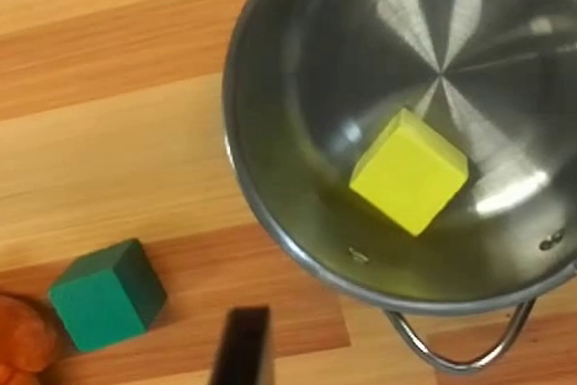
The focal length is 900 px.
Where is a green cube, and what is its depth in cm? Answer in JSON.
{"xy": [107, 294], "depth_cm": 32.9}
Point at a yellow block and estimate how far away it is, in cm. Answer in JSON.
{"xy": [410, 170], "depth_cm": 29.6}
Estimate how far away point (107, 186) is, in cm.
34.5
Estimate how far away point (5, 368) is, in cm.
34.7
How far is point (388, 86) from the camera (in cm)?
31.1
